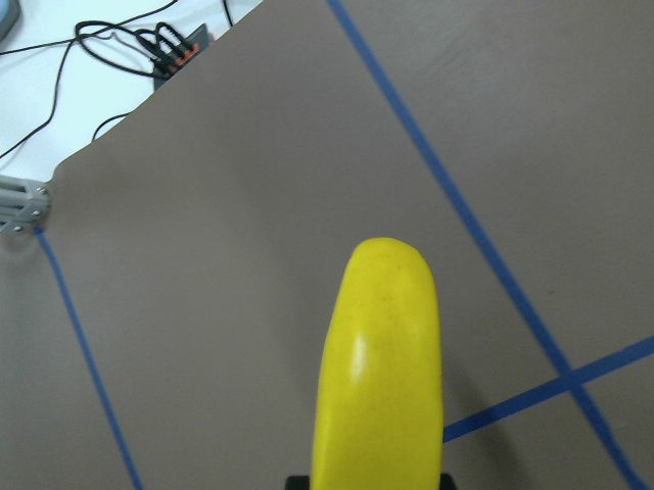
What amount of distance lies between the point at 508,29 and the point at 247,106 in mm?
236

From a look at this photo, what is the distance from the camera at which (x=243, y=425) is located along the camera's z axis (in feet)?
1.418

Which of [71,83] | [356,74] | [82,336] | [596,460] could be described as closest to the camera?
[596,460]

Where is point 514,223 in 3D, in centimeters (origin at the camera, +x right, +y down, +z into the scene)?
(13.2, -1.4, 33.3)

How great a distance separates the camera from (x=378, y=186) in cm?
38.4

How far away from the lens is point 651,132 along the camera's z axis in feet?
0.978

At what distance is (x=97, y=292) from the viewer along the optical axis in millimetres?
537

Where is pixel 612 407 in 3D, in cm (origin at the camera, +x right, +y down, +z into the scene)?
(18.1, 10.5, 29.9)

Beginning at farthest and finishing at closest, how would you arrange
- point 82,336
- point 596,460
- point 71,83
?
point 71,83
point 82,336
point 596,460

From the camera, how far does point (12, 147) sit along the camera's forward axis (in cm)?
73.9

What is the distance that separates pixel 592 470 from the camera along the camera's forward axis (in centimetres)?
30.2

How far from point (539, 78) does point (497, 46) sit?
0.040 meters

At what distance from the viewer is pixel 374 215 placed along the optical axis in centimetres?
38.4

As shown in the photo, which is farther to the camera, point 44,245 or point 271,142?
point 44,245

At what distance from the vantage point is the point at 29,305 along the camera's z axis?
0.597 meters

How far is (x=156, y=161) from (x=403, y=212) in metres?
0.282

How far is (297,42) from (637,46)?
26.5 cm

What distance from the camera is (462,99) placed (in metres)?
0.356

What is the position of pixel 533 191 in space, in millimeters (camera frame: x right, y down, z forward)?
(144, -36, 328)

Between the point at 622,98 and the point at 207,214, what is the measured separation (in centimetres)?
35.6

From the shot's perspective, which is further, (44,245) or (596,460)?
(44,245)

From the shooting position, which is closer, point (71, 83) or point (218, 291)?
point (218, 291)

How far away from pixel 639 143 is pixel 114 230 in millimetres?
495
